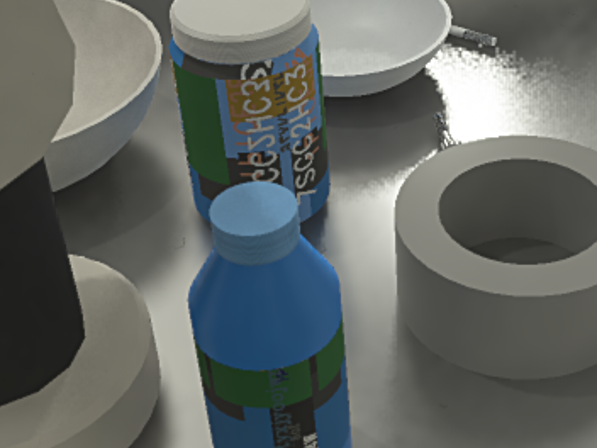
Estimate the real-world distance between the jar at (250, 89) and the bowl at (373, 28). 21.9 centimetres
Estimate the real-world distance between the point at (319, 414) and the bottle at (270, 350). 4.3 centimetres
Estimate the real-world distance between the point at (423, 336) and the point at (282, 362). 12.2 centimetres
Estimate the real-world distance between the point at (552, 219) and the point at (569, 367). 8.9 centimetres
